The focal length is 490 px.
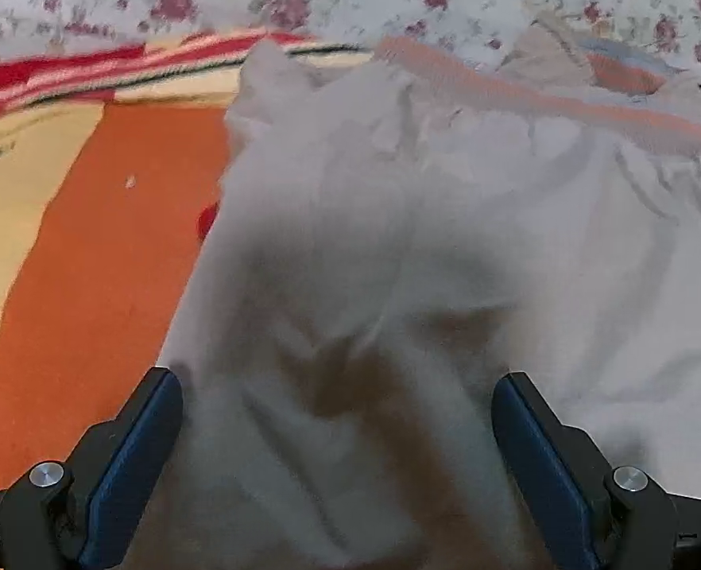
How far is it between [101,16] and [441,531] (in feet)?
1.15

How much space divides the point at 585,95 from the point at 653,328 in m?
0.18

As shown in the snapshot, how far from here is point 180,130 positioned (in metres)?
0.25

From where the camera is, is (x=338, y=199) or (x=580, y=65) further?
(x=580, y=65)

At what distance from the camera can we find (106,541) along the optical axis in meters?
0.06

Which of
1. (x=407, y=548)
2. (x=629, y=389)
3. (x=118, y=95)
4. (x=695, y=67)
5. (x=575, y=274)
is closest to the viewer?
(x=407, y=548)

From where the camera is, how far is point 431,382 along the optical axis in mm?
113

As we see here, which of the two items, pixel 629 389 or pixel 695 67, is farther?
pixel 695 67

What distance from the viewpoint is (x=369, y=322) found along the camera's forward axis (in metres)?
0.12

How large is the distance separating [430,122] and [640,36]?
246 millimetres

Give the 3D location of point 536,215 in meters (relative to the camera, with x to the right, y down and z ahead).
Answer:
(0.062, -0.023, 0.154)

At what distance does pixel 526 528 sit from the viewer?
0.312 ft

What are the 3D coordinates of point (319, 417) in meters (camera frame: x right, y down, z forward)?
(-0.007, 0.031, 0.110)

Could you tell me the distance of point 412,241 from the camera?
136 millimetres

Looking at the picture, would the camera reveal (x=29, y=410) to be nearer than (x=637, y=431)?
No

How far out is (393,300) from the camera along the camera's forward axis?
4.90 inches

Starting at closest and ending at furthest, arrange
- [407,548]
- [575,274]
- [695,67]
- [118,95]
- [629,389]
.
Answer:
[407,548]
[629,389]
[575,274]
[118,95]
[695,67]

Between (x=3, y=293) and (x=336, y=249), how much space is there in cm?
14.6

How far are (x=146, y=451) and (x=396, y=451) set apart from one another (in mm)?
55

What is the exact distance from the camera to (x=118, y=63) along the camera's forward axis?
27.2cm

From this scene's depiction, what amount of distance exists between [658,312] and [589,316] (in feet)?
0.10

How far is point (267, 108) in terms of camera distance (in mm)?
202

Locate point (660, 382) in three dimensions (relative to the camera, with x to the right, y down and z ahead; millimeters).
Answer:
(90, 29, 120)
